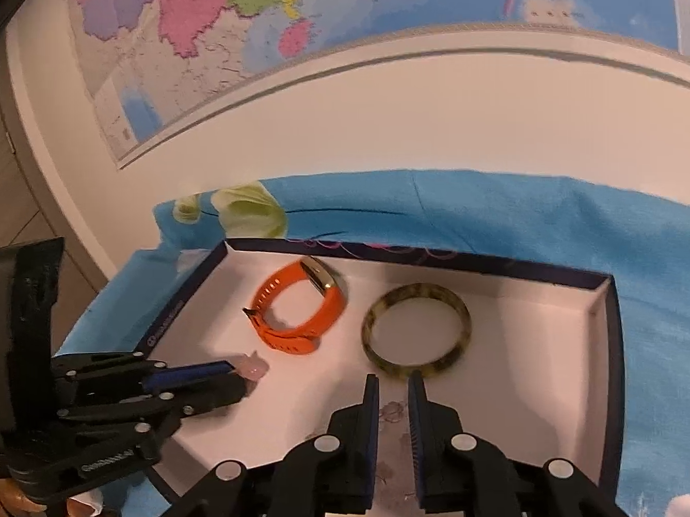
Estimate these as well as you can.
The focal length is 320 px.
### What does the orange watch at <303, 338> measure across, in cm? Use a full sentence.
Measured across, the orange watch at <303, 338> comes to 5.9 cm.

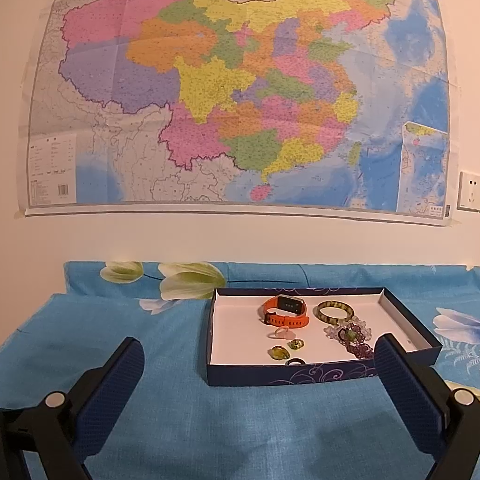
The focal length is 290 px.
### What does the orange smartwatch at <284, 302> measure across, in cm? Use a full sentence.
Measured across, the orange smartwatch at <284, 302> comes to 6.8 cm.

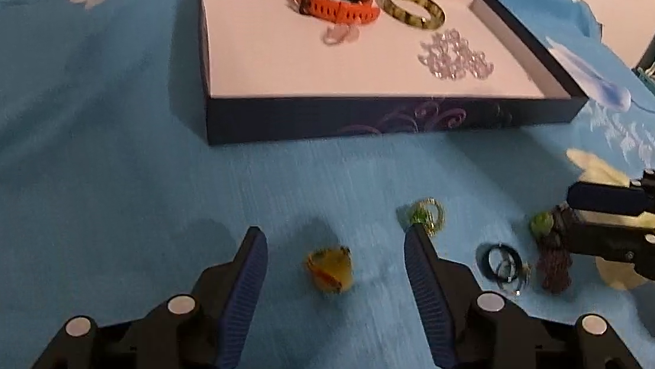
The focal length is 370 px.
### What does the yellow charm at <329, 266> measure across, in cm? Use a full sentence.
Measured across, the yellow charm at <329, 266> comes to 1.7 cm.

